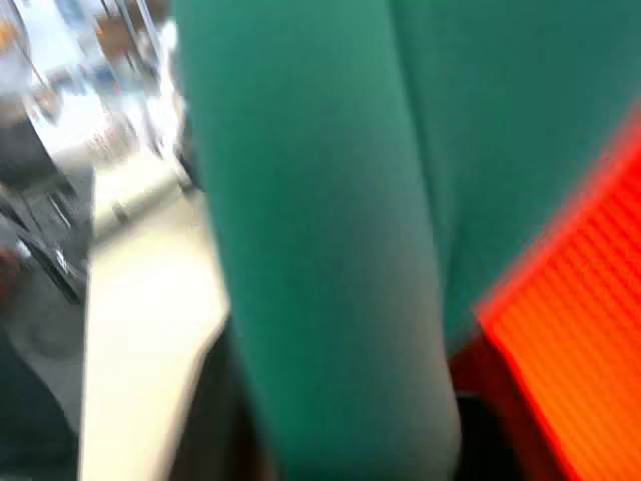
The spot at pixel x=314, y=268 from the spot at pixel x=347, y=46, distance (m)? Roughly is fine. 0.03 metres.
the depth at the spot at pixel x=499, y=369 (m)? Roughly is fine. 0.06 metres.
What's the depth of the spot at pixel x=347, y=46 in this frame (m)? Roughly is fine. 0.05 metres.
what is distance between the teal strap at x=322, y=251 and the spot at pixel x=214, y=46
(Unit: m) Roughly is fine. 0.03 metres.
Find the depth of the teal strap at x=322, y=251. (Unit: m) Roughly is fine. 0.05 metres.
